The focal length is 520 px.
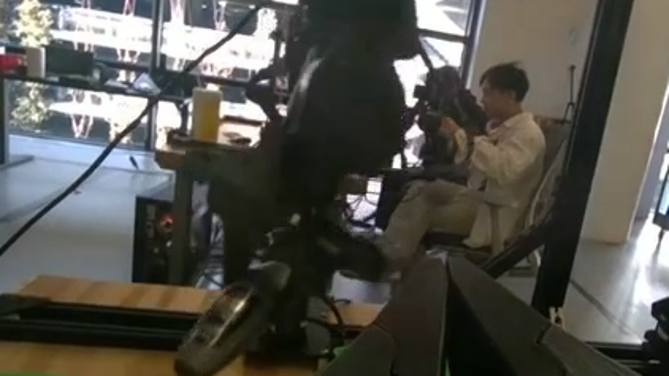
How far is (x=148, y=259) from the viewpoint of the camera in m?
2.556

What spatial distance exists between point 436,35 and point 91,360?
4018mm

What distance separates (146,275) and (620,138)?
354.0 centimetres

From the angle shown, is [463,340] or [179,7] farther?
[179,7]

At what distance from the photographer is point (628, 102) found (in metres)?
3.808

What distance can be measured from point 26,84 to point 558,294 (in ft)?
15.449

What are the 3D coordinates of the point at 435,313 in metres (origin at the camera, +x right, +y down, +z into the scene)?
(0.016, 0.020, 0.079)

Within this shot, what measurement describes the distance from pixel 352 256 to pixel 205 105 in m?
1.968

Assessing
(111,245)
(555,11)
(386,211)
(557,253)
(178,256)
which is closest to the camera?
(557,253)

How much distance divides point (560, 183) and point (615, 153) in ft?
12.546

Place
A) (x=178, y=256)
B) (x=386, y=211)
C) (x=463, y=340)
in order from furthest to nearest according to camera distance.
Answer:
(x=386, y=211) → (x=178, y=256) → (x=463, y=340)

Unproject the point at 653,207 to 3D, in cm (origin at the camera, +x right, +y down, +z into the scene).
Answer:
(286.1, 17.1, 424.8)

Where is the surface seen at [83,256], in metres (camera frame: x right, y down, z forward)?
(-1.317, 0.363, 2.912)

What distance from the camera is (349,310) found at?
0.845 m

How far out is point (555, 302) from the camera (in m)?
0.687

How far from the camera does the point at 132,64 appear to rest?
434.6 centimetres

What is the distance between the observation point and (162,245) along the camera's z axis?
2.540m

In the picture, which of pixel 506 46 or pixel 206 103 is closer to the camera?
pixel 206 103

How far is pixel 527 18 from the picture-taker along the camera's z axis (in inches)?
154.16

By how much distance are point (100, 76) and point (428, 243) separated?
320.8cm

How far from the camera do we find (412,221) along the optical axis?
7.730 feet

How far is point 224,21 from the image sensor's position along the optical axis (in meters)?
4.259

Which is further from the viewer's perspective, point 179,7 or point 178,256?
point 179,7
